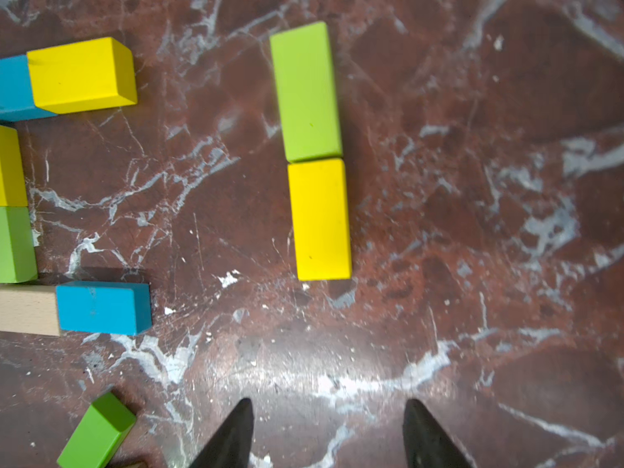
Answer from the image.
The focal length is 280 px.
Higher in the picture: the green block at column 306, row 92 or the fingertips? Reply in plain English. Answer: The green block at column 306, row 92 is higher in the picture.
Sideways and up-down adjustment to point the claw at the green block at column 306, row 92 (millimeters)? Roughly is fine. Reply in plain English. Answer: Approximately 13 millimeters to the left and 91 millimeters up.
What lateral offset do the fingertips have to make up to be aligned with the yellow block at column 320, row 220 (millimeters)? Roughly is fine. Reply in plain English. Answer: Something like 5 millimeters to the left.
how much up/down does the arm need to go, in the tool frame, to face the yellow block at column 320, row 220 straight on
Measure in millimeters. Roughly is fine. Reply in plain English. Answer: That's 33 millimeters up, gripper frame.
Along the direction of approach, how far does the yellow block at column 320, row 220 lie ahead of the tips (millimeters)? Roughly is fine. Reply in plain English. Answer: 81 millimeters along the approach axis.
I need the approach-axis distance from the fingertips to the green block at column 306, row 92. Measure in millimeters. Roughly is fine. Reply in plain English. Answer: About 102 millimeters along the axis.
